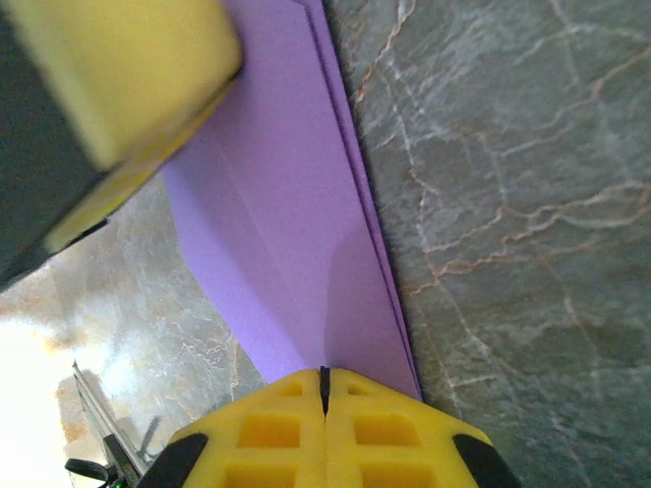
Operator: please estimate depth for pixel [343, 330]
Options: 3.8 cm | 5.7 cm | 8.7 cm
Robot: 8.7 cm
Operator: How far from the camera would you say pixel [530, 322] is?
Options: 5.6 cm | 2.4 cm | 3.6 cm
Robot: 5.6 cm
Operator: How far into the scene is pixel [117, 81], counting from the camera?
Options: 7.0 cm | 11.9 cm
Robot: 7.0 cm
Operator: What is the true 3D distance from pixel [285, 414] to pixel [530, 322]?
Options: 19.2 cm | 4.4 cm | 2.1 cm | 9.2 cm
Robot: 4.4 cm
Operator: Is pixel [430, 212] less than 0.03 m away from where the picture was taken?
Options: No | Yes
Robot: No
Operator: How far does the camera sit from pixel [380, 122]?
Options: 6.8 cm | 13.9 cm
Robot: 6.8 cm
